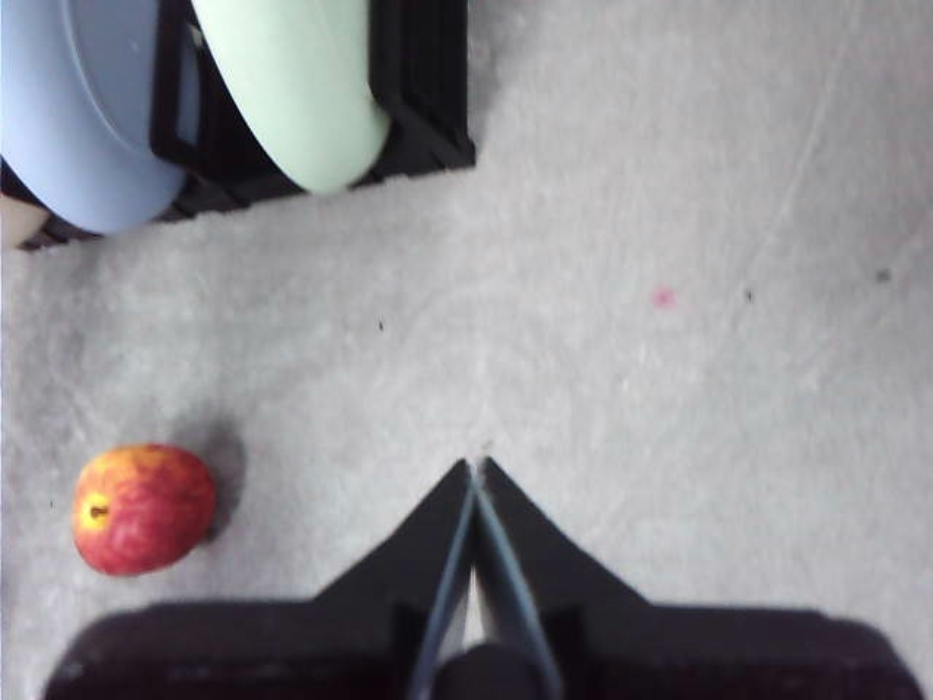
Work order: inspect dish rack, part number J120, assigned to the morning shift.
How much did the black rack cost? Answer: Can't tell from the photo.
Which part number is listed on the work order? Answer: The work order lists part number J120.
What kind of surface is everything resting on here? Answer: It's a plain grey surface with a few small marks and specks on it.
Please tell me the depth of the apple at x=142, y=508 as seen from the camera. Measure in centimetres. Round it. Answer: 36 cm
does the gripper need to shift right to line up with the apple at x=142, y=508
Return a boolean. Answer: false
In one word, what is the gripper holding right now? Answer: Nothing
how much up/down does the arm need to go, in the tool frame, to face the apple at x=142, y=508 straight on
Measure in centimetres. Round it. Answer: down: 14 cm
